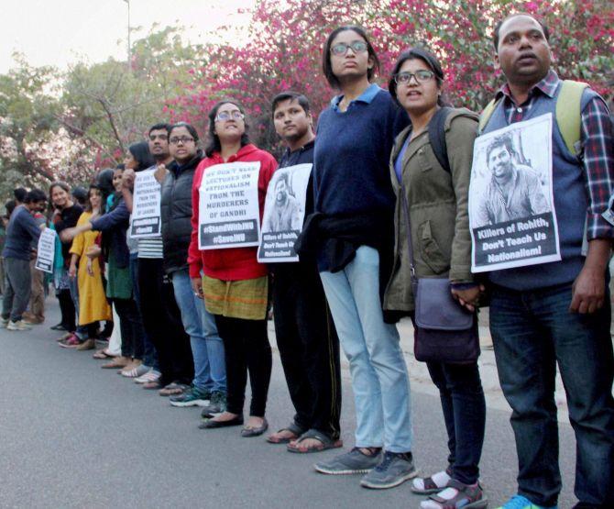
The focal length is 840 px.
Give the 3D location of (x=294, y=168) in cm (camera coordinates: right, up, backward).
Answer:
(-7, 51, -495)

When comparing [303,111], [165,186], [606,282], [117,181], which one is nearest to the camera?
[606,282]

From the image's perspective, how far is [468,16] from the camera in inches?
366

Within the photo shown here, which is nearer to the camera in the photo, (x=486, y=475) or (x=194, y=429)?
(x=486, y=475)

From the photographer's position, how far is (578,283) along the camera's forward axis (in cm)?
314

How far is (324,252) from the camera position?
4484mm

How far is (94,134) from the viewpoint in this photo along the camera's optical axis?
2358 cm

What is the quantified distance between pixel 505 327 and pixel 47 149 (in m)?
23.6

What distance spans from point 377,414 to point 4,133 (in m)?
23.3

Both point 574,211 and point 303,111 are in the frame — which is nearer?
point 574,211

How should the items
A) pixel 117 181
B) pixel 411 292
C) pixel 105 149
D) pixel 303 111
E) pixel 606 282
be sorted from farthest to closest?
pixel 105 149 > pixel 117 181 > pixel 303 111 > pixel 411 292 > pixel 606 282

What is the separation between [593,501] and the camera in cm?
322

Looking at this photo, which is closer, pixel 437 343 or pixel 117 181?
pixel 437 343

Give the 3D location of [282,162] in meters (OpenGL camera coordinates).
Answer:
(-0.15, 0.57, -5.25)

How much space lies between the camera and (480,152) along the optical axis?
3.52m

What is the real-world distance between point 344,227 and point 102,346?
6.85 m

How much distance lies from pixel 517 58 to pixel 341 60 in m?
1.29

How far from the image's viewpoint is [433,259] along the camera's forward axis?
380 centimetres

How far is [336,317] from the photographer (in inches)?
178

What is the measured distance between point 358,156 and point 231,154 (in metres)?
1.56

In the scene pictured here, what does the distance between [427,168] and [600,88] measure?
5.65 metres

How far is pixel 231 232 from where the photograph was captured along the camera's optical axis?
214 inches

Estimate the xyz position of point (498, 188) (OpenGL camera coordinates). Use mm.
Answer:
(773, 266, -3396)
